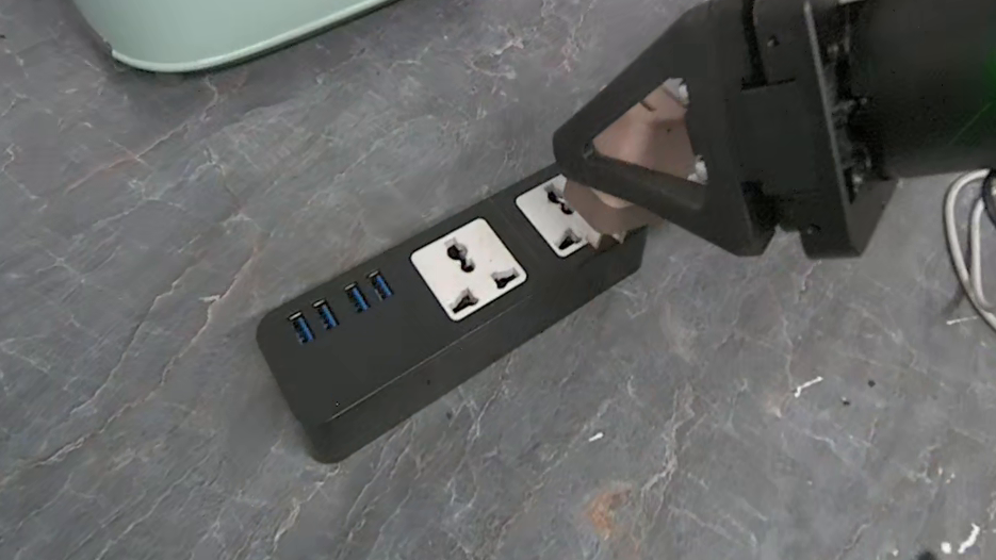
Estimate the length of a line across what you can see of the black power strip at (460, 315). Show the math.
Physical size ≈ 5.6 cm
Endpoints: (413, 236), (490, 364)
Apparent size = √((490 − 413)² + (364 − 236)²) = 149 px
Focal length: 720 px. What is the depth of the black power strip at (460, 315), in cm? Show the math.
Distance from the camera = focal length × physical size ÷ apparent size = 720 × 5.6 ÷ 149 = 27.1 cm
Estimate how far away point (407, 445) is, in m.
0.266
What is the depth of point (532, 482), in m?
0.261
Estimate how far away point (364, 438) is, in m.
0.259
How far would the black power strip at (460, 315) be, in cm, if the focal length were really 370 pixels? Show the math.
Distance from the camera = focal length × physical size ÷ apparent size = 370 × 5.6 ÷ 149 = 13.9 cm
